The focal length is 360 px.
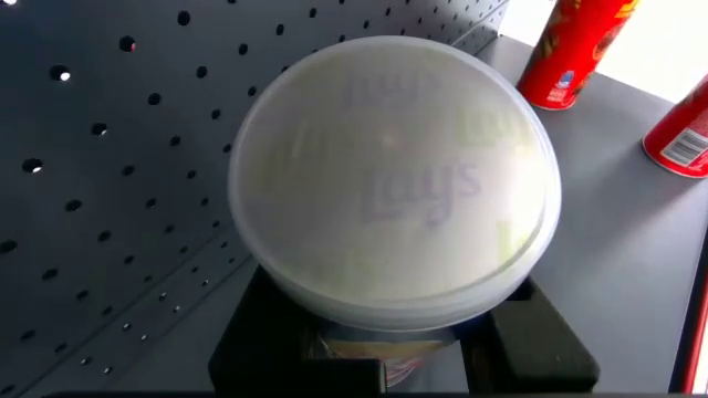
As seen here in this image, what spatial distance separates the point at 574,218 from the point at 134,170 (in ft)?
1.099

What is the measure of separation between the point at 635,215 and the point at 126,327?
0.413 meters

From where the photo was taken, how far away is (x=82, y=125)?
15.1 centimetres

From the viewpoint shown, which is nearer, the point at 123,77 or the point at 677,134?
the point at 123,77

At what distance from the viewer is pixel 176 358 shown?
0.239m

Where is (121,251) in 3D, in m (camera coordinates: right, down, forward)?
(-0.129, 0.024, 0.195)

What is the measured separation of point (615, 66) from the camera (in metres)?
0.447

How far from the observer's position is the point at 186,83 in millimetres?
179

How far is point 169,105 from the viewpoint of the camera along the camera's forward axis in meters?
0.178

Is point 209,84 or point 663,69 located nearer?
point 209,84

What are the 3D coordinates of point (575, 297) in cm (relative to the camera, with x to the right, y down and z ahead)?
(16.6, 6.8, 26.9)

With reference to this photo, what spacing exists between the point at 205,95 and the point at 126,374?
18.9 cm

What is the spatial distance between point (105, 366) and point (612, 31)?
0.479 meters

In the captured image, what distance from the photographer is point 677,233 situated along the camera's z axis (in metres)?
0.308

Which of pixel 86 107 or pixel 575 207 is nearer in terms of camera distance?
pixel 86 107

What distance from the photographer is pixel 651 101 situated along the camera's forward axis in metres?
0.428

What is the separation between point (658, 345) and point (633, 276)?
53mm

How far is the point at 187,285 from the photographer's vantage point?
24.8 centimetres

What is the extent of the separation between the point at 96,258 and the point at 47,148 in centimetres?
6.6

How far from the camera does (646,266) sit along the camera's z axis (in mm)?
287

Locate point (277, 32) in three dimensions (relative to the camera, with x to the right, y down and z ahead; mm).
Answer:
(-46, -103, 210)

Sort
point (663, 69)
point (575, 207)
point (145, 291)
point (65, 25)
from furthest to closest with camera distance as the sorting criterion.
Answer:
1. point (663, 69)
2. point (575, 207)
3. point (145, 291)
4. point (65, 25)

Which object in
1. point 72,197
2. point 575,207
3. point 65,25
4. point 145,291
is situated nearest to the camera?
point 65,25
